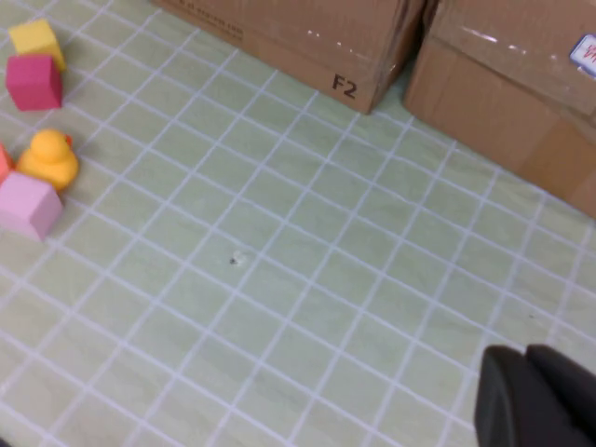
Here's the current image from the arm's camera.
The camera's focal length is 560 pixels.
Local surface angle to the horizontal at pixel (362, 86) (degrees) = 85
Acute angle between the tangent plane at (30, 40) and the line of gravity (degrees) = 89
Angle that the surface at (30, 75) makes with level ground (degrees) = 6
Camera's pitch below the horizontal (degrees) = 59
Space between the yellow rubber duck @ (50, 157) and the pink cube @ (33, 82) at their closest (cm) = 5.7
